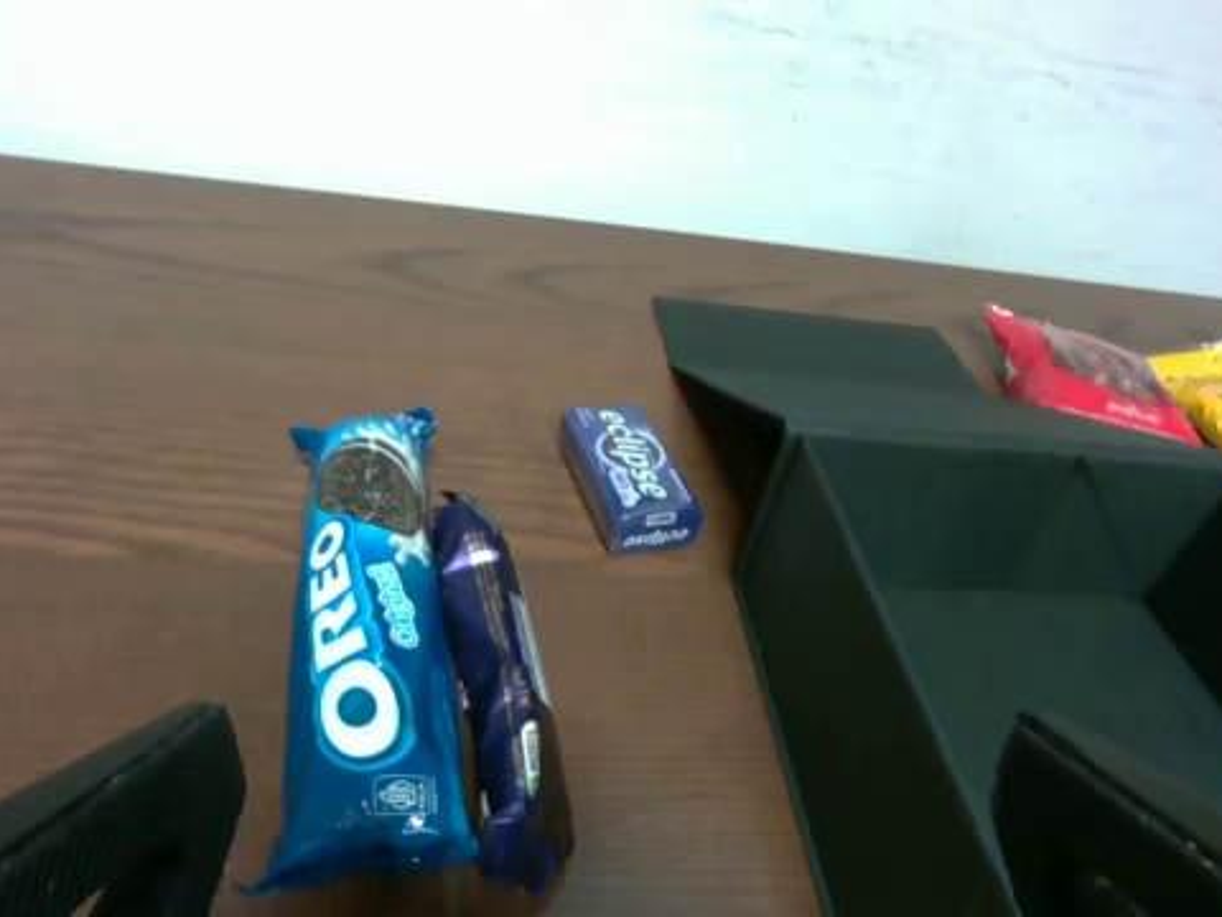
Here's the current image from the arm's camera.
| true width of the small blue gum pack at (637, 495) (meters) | 0.04 |
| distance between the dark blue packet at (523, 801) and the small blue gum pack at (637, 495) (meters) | 0.14 |
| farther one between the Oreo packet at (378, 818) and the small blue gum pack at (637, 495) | small blue gum pack |
